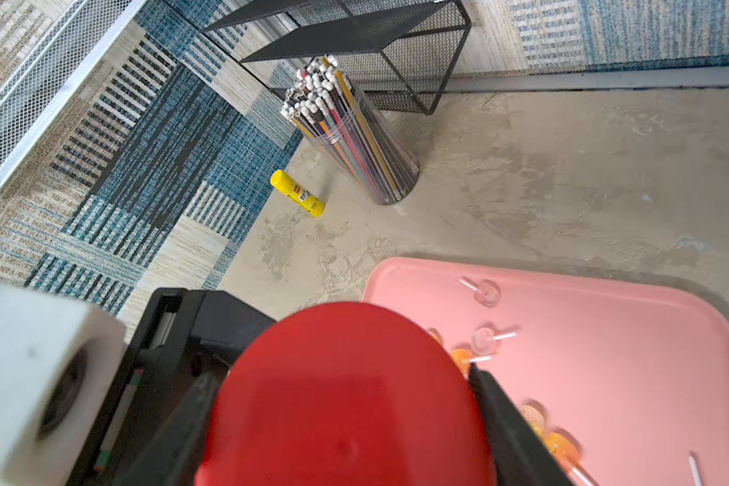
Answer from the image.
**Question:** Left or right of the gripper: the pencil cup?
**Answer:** I'm going with right.

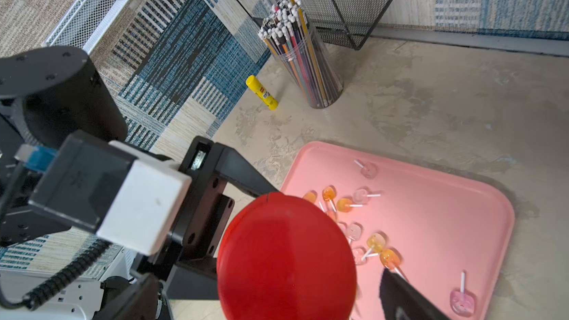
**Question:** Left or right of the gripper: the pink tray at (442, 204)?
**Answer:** I'm going with right.

